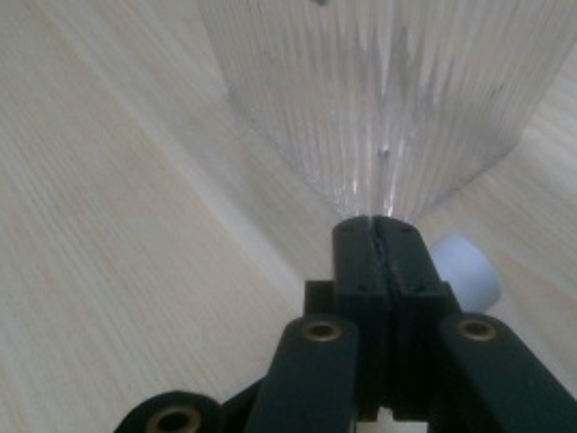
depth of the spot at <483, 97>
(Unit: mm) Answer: 120
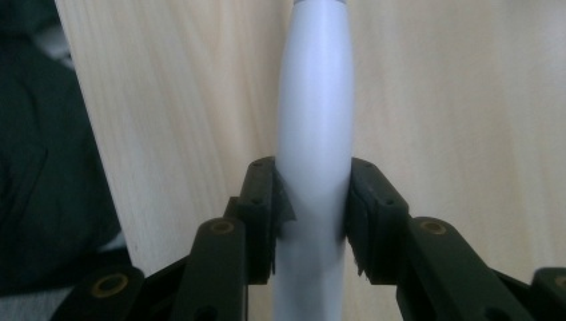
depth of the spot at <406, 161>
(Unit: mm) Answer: 140
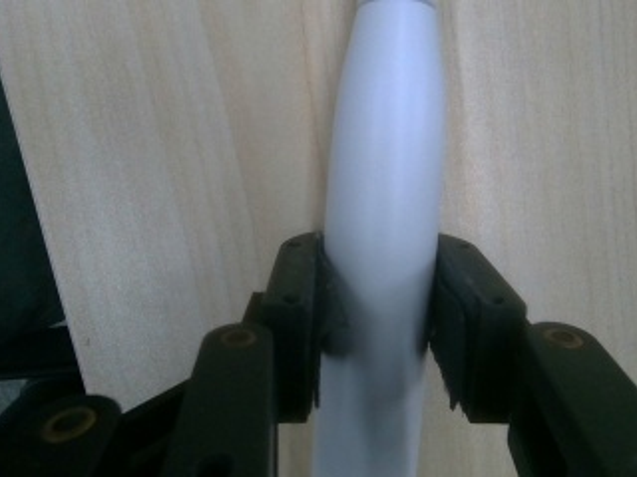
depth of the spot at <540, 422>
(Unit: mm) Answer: 64
